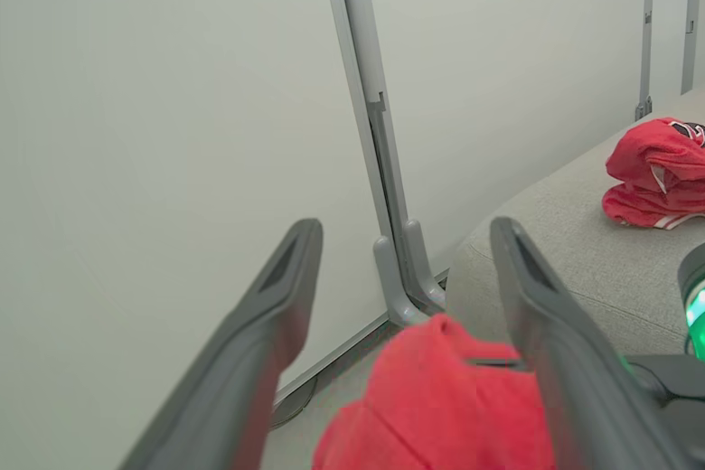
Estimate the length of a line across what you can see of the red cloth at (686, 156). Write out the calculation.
True size ≈ 10.7 cm
Edges: (681, 220), (689, 122)
Size in the image = √((689 − 681)² + (220 − 122)²) = 98 px
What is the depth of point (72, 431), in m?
0.545
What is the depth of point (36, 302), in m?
0.495
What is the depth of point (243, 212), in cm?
64.7
